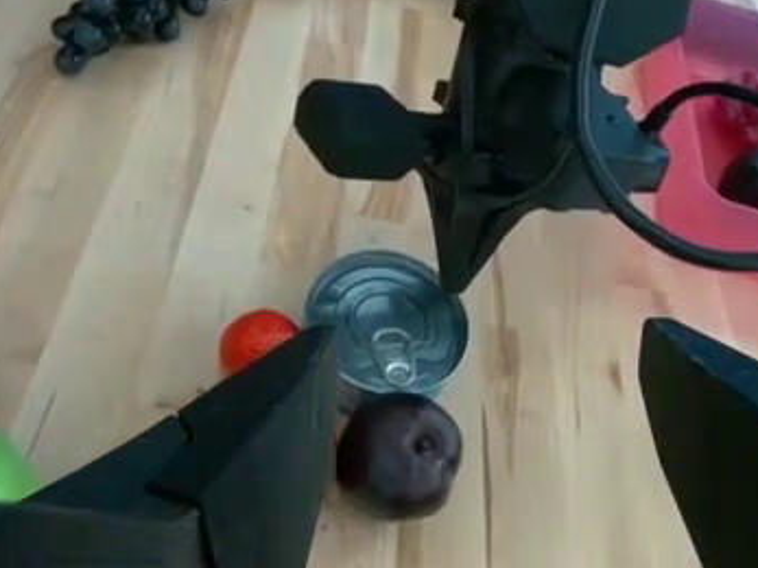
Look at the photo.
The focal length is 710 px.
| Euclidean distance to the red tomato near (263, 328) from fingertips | 254 millimetres |
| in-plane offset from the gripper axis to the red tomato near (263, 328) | left: 95 millimetres, then down: 106 millimetres |
